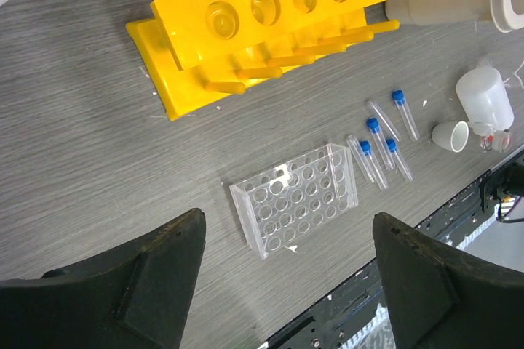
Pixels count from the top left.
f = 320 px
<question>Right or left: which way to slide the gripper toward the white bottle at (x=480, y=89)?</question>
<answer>right</answer>
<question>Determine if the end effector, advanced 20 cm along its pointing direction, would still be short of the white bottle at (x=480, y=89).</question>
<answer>Yes.</answer>
